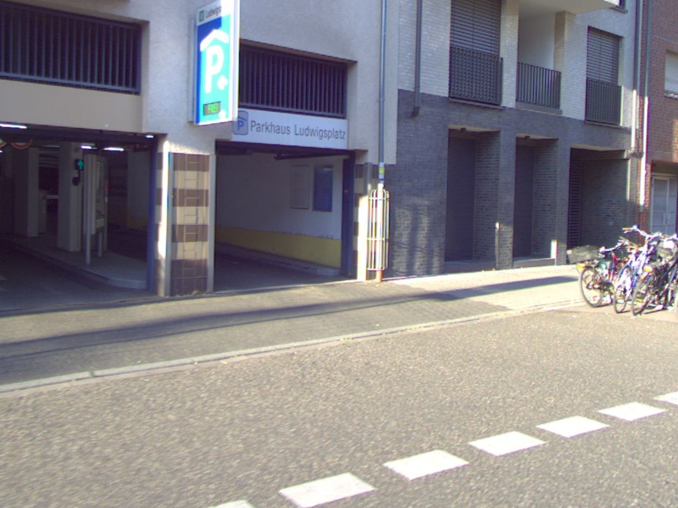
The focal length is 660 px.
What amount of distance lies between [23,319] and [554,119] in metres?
12.4

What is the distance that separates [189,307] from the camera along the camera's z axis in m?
8.46

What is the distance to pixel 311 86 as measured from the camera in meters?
11.1

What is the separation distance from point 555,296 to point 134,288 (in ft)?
21.5

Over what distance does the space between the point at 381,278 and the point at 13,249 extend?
779 cm

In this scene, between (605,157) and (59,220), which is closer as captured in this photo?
(59,220)

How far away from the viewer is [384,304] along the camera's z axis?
9545 millimetres

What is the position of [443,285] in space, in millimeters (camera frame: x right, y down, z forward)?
(1731, 500, 11577)

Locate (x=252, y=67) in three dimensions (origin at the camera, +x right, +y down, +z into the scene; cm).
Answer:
(-161, -332, 1204)

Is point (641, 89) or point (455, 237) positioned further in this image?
point (641, 89)

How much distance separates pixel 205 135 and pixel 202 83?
31.7 inches

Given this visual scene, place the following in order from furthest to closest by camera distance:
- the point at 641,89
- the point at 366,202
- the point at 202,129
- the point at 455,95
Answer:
the point at 641,89 → the point at 455,95 → the point at 366,202 → the point at 202,129

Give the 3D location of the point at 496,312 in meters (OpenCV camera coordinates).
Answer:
(2.15, 0.76, 9.55)

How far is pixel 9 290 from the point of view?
29.6 feet

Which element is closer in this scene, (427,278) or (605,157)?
(427,278)

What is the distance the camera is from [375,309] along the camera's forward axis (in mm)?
9193

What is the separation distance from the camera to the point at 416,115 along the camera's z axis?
41.0 ft

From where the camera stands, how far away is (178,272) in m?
9.39

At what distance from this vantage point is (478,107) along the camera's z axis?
45.2 feet

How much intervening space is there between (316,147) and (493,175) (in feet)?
15.8

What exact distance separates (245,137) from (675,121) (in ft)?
47.3

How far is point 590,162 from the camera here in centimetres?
1905

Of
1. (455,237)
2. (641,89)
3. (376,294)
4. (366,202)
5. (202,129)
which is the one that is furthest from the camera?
(641,89)
